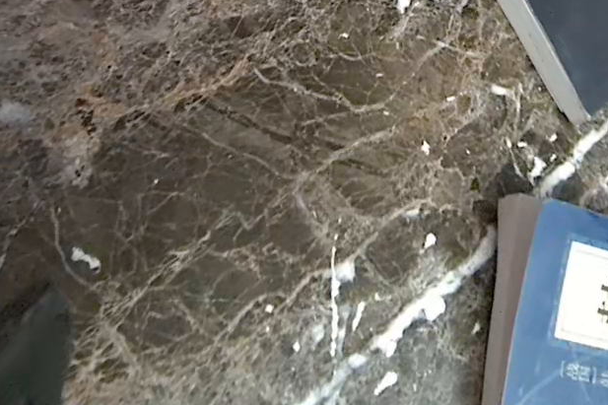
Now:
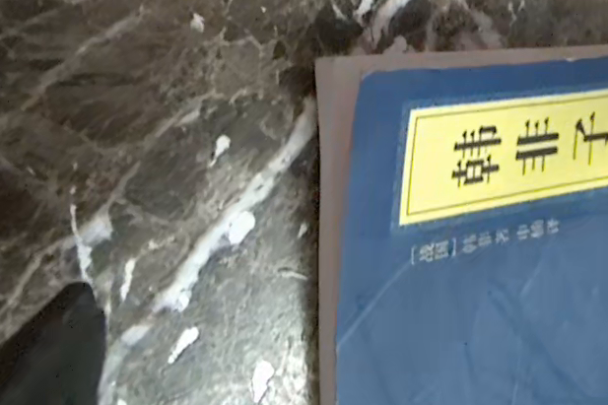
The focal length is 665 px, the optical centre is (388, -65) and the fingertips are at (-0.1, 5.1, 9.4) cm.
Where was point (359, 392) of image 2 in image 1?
out of view
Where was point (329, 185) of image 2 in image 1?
[503, 290]
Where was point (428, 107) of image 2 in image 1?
[585, 243]
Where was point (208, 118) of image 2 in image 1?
[423, 218]
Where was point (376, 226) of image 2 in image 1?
[538, 329]
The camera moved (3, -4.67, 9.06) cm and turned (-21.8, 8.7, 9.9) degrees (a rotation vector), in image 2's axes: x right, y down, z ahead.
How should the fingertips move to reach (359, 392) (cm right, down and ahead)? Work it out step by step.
Match in image 1: out of view, so can't triangulate
Depth ≈ 17.1 cm
Right of the camera ≈ -0.8 cm
Down from the camera ≈ 11.0 cm
Offset = (right, down, depth) - fingertips = (-0.8, 11.0, 17.1) - (-0.1, 5.1, 9.4) = (-0.7, 5.9, 7.7) cm
Would closing now pinch that exact spot? no
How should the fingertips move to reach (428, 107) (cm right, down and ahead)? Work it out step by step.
Match in image 1: (585, 243)
Lens distortion: small, but non-square pixels can throw off triangulation
Depth ≈ 17.7 cm
Right of the camera ≈ 1.0 cm
Down from the camera ≈ 4.3 cm
Offset = (right, down, depth) - fingertips = (1.0, 4.3, 17.7) - (-0.1, 5.1, 9.4) = (1.1, -0.8, 8.3) cm
Would closing now pinch that exact spot? no
